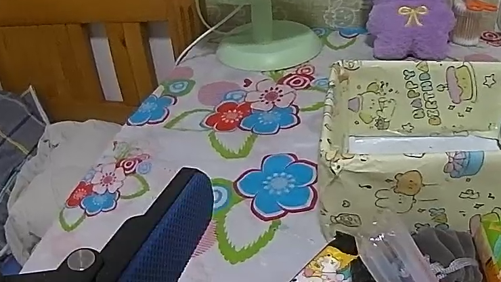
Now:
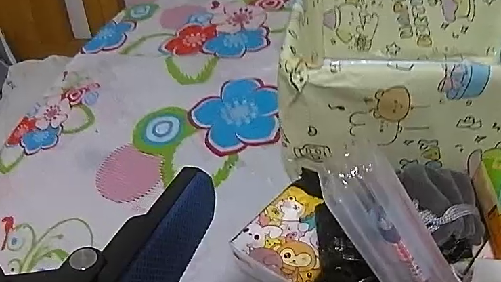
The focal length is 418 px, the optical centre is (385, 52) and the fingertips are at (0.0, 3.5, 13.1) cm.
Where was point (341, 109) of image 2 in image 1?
[369, 187]
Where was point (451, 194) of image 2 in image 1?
[455, 249]
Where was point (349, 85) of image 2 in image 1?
[375, 170]
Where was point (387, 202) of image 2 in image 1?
[405, 257]
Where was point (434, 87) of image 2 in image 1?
[441, 170]
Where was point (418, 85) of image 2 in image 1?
[428, 169]
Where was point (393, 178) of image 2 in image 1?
[409, 239]
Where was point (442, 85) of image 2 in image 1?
[446, 168]
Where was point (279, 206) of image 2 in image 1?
[320, 261]
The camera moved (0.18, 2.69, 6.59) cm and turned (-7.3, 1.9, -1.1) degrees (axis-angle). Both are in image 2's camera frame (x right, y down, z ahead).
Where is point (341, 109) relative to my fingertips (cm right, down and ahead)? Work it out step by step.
Same point in image 1: (369, 187)
Lens distortion: too large to triangulate
Depth ≈ 22.3 cm
Right of the camera = (x - centre x) * depth / focal length = (341 - 385) * 22.3 / 418 = -2.3 cm
Down from the camera = (y - centre y) * depth / focal length = (109 - 52) * 22.3 / 418 = 3.0 cm
Offset = (right, down, depth) - fingertips = (-2.3, 3.0, 22.3) - (0.0, 3.5, 13.1) = (-2.3, -0.5, 9.2) cm
Between the fingers? no
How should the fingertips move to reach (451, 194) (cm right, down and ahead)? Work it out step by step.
Same point in image 1: (455, 249)
Lens distortion: too large to triangulate
Depth ≈ 22.5 cm
Right of the camera ≈ 3.7 cm
Down from the camera ≈ 8.0 cm
Offset = (right, down, depth) - fingertips = (3.7, 8.0, 22.5) - (0.0, 3.5, 13.1) = (3.7, 4.5, 9.4) cm
Between the fingers? no
